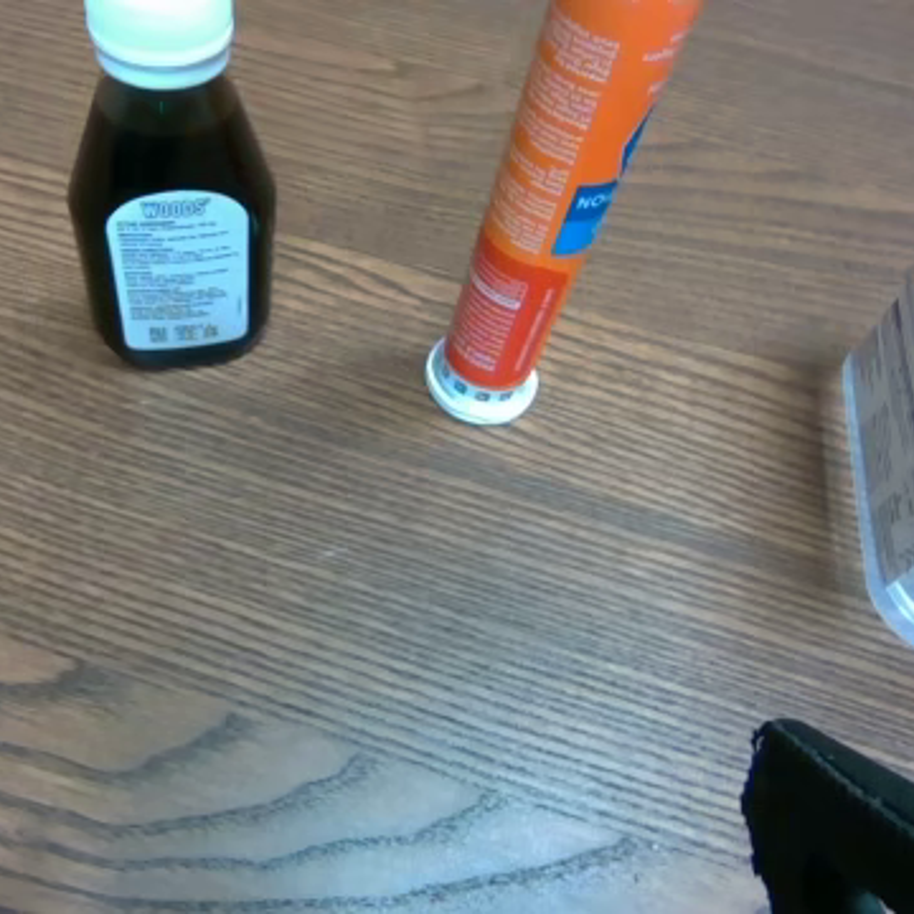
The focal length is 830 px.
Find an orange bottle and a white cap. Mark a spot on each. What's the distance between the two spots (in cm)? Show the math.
Orange bottle: pixel (610, 39), depth ~ 15.3 cm
White cap: pixel (163, 39), depth ~ 16.7 cm
Offset across the image ~ 8.7 cm
Depth offset = 16.7 - 15.3 = 1.4 cm
Total distance = sqrt(offset across the image**2 + depth offset**2) = sqrt(8.7**2 + 1.4**2) = 8.8 cm
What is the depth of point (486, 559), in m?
0.223
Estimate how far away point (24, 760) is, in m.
0.182
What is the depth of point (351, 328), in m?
0.264
